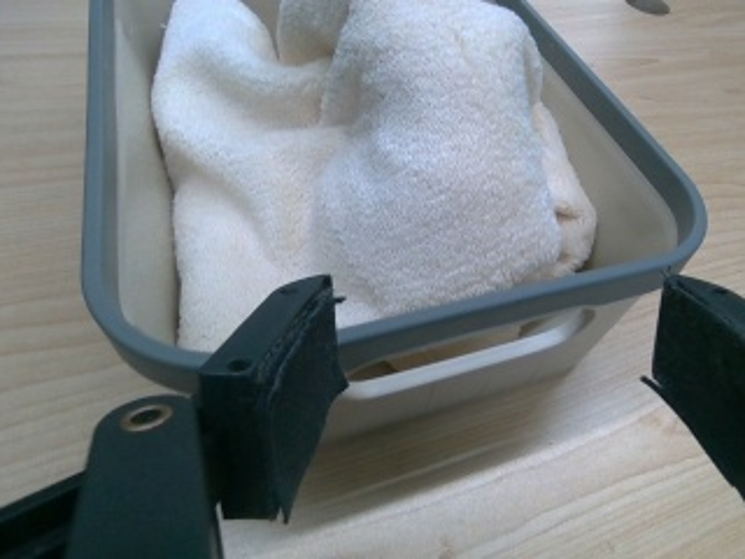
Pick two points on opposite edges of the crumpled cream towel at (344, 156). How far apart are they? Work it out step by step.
Physical span ≈ 17.6 cm
Endpoints: (169, 177), (557, 131)
Apparent span = √((557 - 169)² + (177 - 131)²) = 391 px
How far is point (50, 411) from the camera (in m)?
0.189
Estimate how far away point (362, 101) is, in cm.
17.6
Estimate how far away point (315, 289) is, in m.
0.093
